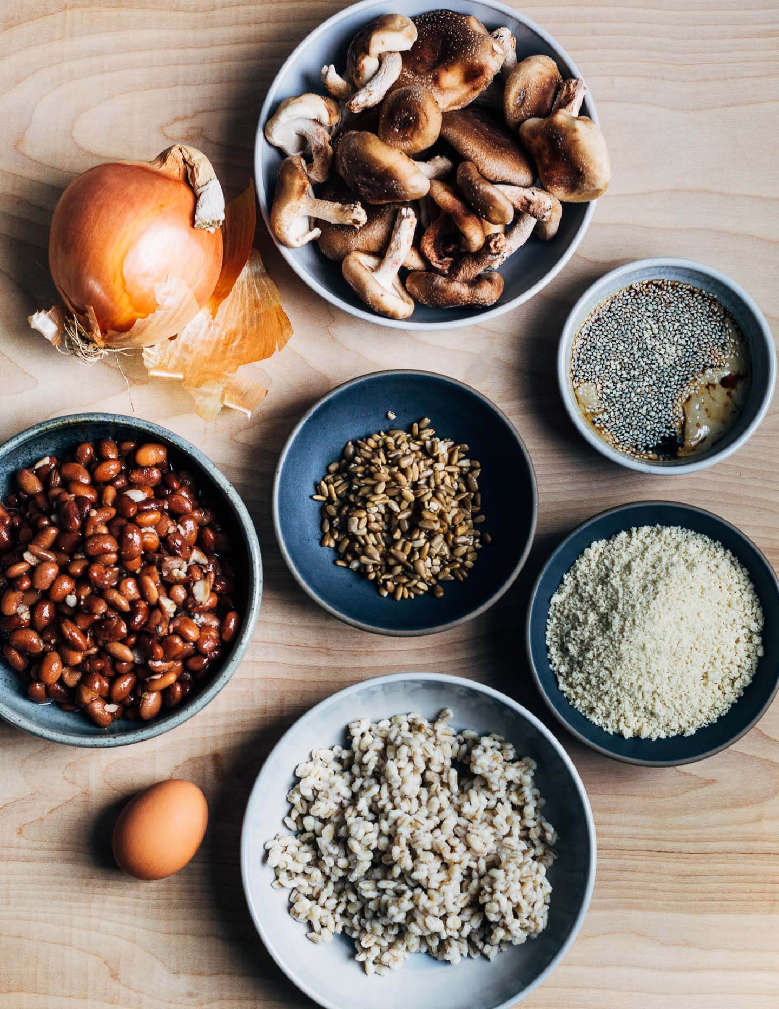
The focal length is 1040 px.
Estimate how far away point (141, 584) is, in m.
0.49
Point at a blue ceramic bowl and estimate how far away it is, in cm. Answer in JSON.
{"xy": [368, 419], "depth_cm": 54.1}
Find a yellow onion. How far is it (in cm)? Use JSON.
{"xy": [165, 277], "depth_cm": 48.6}
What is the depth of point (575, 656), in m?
0.53
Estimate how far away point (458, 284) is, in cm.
51.1
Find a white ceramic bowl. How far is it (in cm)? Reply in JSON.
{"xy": [745, 323], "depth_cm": 53.4}
